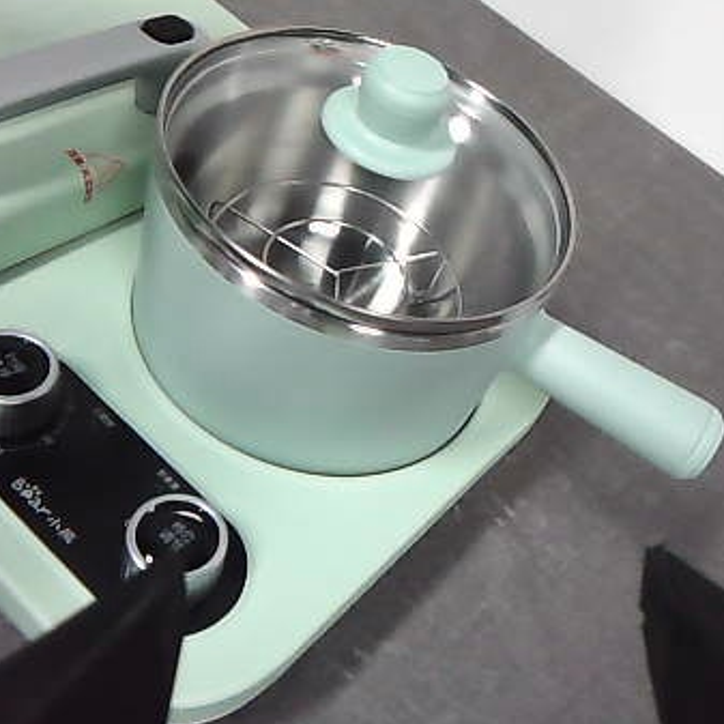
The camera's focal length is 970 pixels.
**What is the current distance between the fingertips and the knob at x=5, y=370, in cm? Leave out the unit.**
25.4

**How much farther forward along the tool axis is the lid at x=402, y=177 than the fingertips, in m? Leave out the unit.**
0.224

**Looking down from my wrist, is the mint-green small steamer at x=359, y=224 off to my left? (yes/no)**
yes

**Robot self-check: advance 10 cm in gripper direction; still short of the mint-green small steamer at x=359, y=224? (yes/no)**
yes

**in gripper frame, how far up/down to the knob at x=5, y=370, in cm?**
5.5 down

